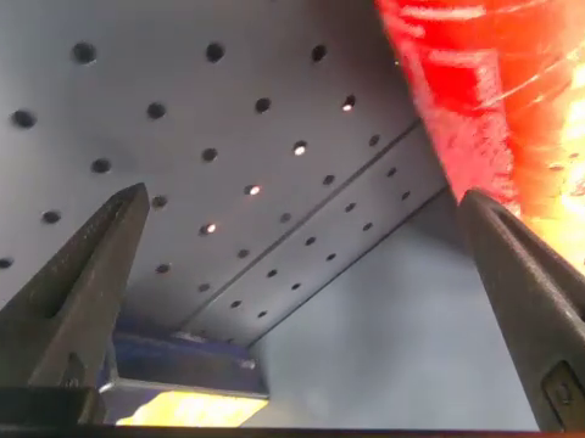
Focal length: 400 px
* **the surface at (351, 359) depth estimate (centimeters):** 19
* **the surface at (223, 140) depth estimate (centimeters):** 13
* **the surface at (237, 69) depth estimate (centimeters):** 12
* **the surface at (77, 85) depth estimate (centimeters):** 10
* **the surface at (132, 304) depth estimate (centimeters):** 16
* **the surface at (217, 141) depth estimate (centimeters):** 13
